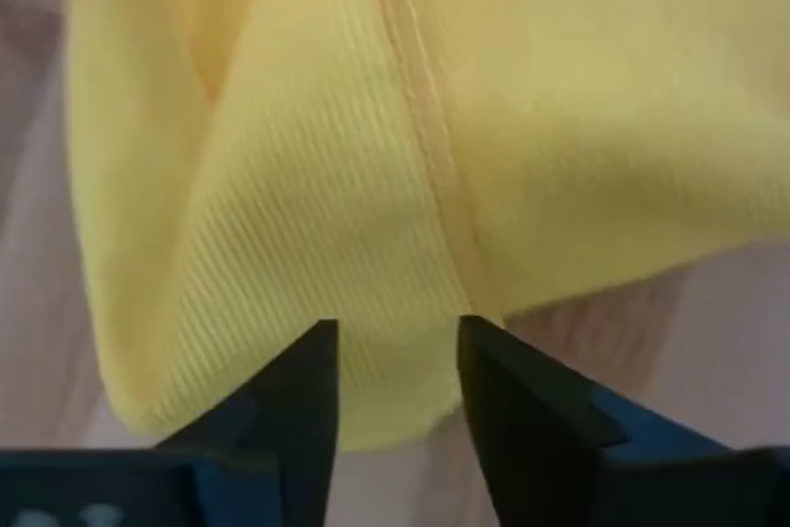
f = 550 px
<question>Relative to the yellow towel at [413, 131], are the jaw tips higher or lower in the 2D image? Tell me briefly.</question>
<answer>In the 2D image, the jaw tips appear lower than the yellow towel at [413, 131].</answer>
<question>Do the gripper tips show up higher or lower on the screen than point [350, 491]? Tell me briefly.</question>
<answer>In the image, the gripper tips appear higher than point [350, 491].</answer>
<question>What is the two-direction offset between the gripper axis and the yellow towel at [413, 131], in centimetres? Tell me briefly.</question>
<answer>Shift 0.3 centimetres to the right and 4.0 centimetres up.</answer>
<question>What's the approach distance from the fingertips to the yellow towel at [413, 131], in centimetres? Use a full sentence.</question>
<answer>Ignoring sideways offset, the yellow towel at [413, 131] is ahead of the fingertips along the gripper's pointing direction by 1.4 centimetres.</answer>
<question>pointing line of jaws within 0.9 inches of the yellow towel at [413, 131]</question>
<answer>No.</answer>
